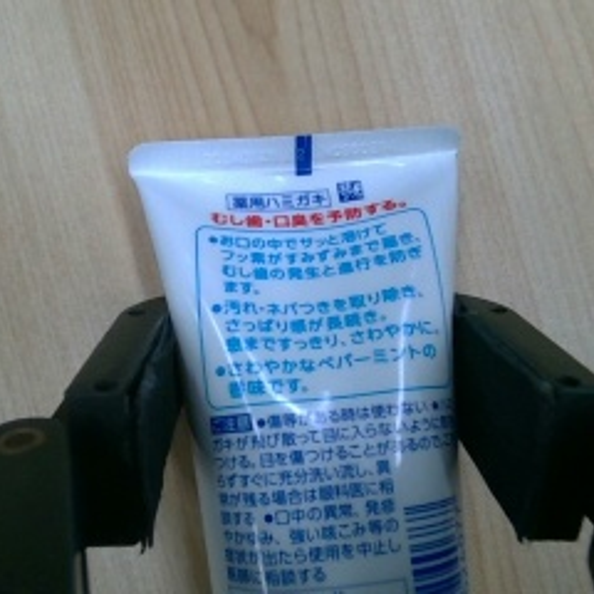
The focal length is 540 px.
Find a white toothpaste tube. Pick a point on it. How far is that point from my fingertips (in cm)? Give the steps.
Where the fingertips would meet: at (311, 328), depth ~ 11.2 cm
White toothpaste tube: at (315, 345), depth ~ 7.8 cm
Forward = object depth - fingertip depth = 7.8 - 11.2 = -3.4 cm
Right of the fingertips ~ -0.2 cm
Down from the fingertips ~ 0.1 cm
Distance = sqrt(forward**2 + right**2 + down**2) = sqrt((-3.4)**2 + (-0.2)**2 + 0.1**2) = 3.4 cm
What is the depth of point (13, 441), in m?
0.062
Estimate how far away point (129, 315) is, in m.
0.086
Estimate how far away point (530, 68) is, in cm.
11.2
